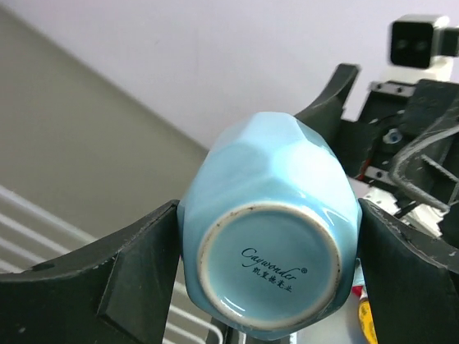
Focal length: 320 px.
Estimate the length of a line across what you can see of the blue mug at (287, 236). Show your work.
Actual size ≈ 6.6 cm
Endpoints: (193, 181), (353, 275)
Size in pixels = sqrt((353 - 193)^2 + (275 - 181)^2) = 186 px
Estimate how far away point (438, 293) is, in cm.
7.4
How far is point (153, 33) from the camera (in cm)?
66.2
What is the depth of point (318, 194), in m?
0.10
